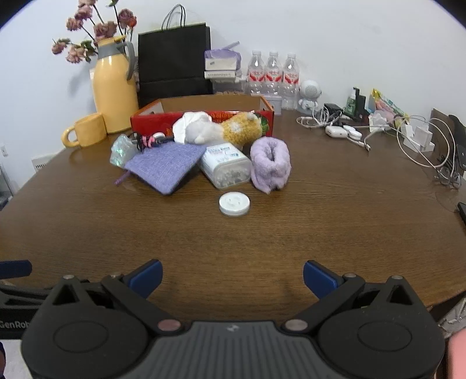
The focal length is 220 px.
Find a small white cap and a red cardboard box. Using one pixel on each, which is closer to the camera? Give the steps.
Small white cap: pixel (233, 203), depth ≈ 28.3 cm
Red cardboard box: pixel (159, 115), depth ≈ 43.3 cm
Comparison: 28.3 < 43.3
Closer: small white cap
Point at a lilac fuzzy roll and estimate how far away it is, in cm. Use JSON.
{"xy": [271, 170], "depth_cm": 28.6}
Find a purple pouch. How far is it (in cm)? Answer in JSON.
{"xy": [162, 166], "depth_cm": 31.6}
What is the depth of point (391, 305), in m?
0.056
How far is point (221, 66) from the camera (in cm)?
55.5
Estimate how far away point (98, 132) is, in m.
0.508
